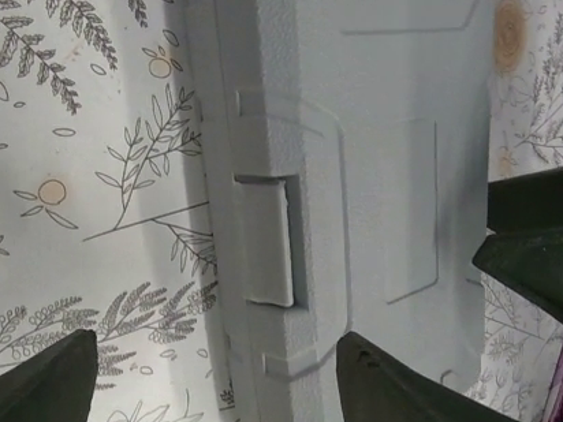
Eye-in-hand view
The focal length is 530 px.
<question>how far ahead of the gripper tips is the grey case at (x=340, y=55) along its axis
Report lengths in centimeters. Leave out the unit.</question>
<answer>7.1</answer>
<question>how much left or right till im lined up with the grey case at (x=340, y=55)
Report lengths in centimeters.</question>
<answer>right by 3.8</answer>
